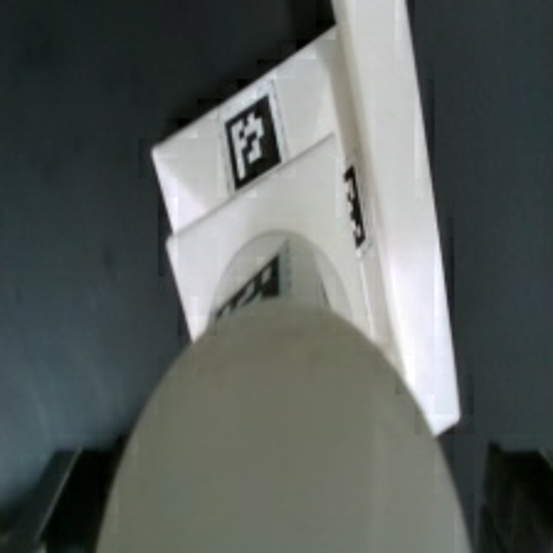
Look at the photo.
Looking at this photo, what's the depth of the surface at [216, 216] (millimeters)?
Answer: I'd say 119 mm.
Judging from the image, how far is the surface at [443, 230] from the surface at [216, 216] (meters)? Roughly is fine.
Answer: Best guess: 0.12 m.
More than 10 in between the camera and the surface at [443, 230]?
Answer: No.
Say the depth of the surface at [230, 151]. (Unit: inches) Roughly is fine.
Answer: 6 in from the camera.
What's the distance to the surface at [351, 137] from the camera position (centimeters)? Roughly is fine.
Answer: The depth is 16 cm.
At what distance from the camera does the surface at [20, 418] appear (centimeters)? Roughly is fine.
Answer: Maybe 20 cm.
